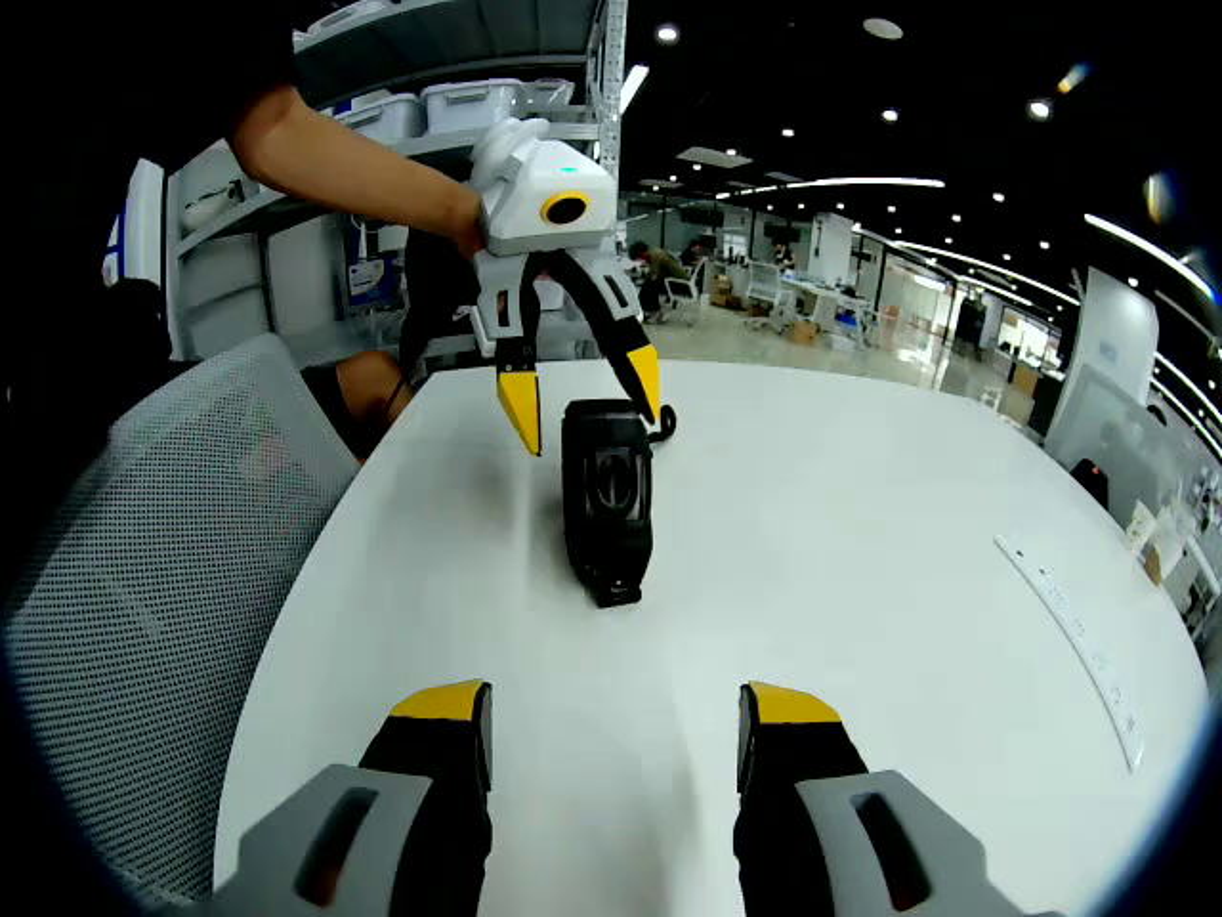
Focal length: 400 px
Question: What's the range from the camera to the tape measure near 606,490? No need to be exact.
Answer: 21 cm

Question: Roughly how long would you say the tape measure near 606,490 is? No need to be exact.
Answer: 11 cm

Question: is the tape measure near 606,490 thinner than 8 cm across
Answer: Yep

